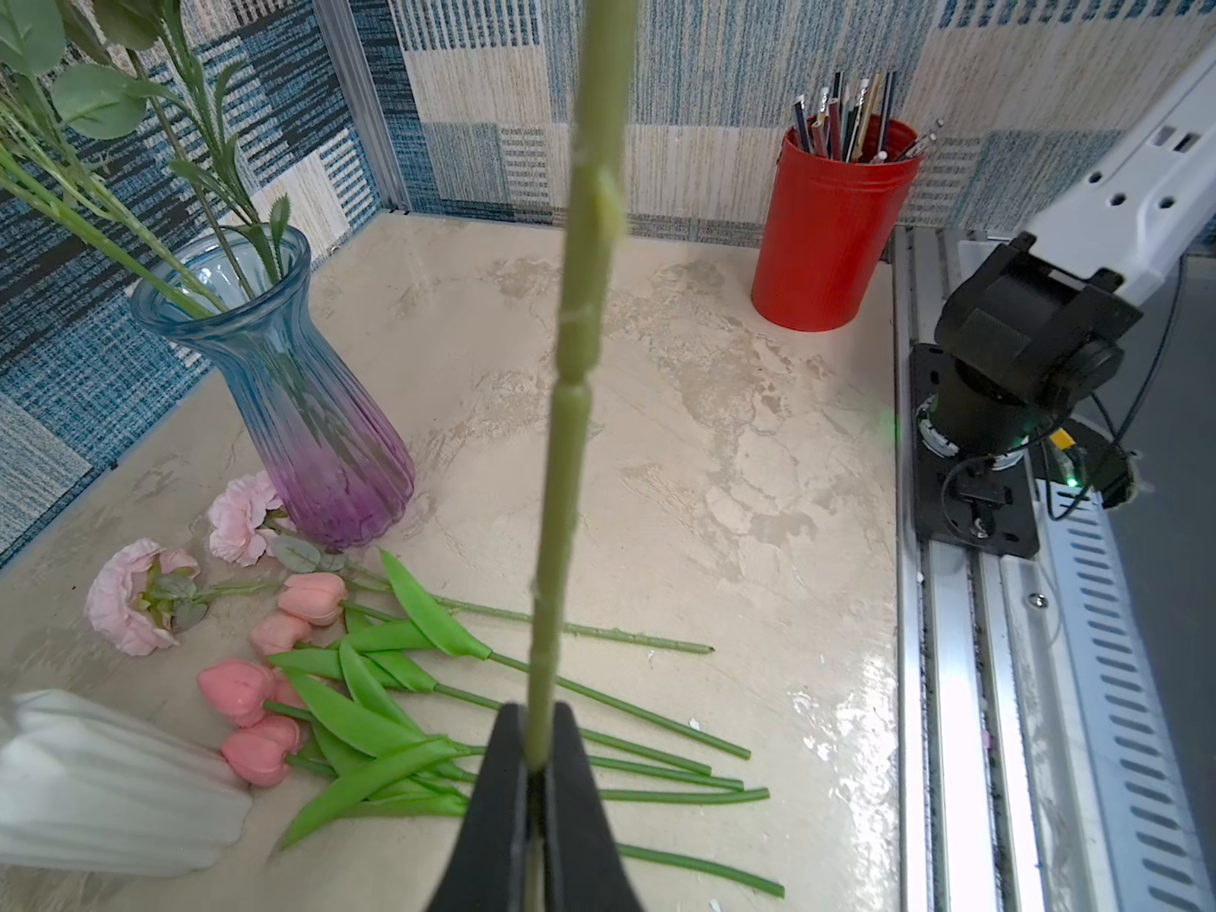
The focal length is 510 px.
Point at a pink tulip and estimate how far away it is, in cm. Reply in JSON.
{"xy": [234, 685], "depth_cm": 31.1}
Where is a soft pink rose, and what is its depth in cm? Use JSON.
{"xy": [118, 587], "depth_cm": 36.0}
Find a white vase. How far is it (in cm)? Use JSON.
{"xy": [67, 786], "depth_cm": 21.1}
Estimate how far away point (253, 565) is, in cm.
43.4
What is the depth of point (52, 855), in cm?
21.9
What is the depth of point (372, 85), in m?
0.763
